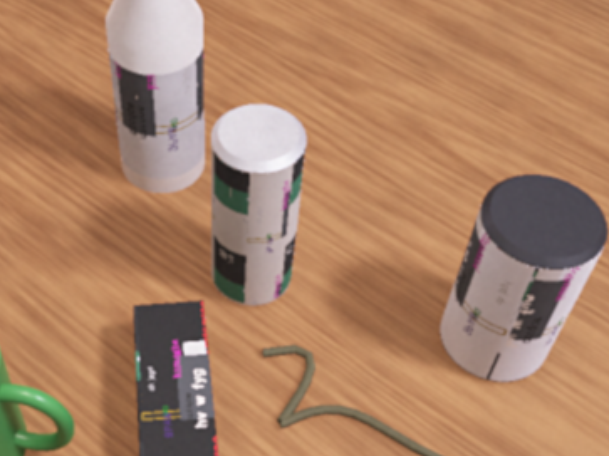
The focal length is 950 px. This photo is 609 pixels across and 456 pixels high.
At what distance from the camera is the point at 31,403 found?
47.4 centimetres

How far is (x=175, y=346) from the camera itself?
0.551 metres

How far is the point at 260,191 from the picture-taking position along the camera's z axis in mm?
528

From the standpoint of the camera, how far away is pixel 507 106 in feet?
2.478

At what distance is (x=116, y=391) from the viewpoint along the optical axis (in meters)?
0.569

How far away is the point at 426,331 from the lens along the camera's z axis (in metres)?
0.616

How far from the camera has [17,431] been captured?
51.6 cm

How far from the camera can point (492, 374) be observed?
58.6 centimetres

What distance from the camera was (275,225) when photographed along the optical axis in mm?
555
